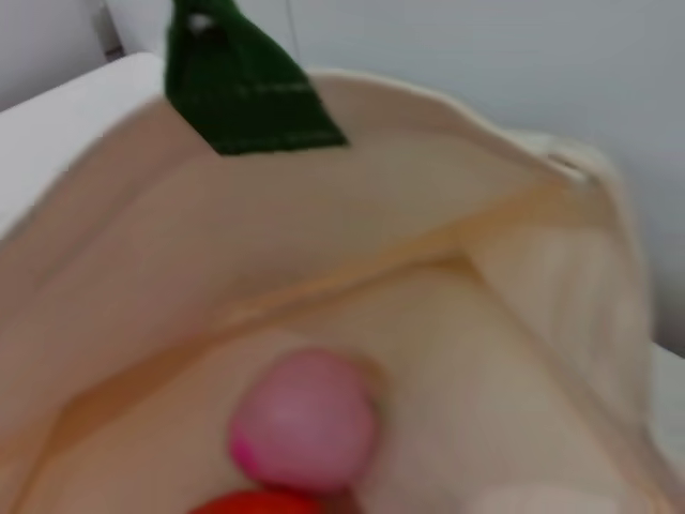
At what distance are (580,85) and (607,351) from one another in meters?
0.14

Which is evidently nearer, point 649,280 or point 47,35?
point 649,280

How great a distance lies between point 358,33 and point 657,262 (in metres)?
0.24

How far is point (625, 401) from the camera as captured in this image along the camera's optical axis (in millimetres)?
320

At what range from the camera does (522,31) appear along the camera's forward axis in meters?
0.35

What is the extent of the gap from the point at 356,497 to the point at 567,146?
8.56 inches

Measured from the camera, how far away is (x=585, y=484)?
29.4cm

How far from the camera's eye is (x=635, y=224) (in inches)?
14.17

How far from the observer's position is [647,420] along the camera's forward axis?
0.31m

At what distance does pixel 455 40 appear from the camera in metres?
0.39

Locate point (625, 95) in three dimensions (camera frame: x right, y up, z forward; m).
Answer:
(0.136, 0.080, 0.321)

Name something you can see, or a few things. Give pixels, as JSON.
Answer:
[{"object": "peach", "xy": [304, 421]}, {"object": "orange", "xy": [261, 503]}]

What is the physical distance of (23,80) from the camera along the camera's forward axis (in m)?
0.75

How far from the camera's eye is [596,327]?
0.35 metres

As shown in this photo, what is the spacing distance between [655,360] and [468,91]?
7.37 inches

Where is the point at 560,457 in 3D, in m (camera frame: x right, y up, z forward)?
(0.098, -0.093, 0.305)

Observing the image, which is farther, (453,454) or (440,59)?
(440,59)
